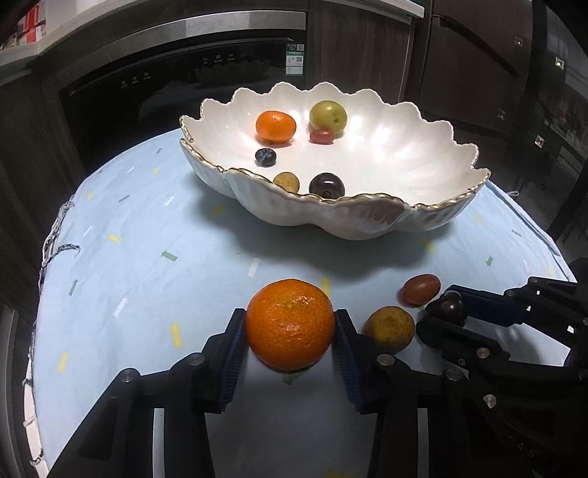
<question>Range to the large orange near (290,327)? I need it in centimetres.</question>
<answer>9.4 cm.</answer>
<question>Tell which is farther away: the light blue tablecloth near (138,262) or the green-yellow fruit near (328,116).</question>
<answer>The green-yellow fruit.</answer>
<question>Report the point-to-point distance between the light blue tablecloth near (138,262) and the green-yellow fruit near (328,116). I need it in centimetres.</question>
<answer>25.5 cm.</answer>
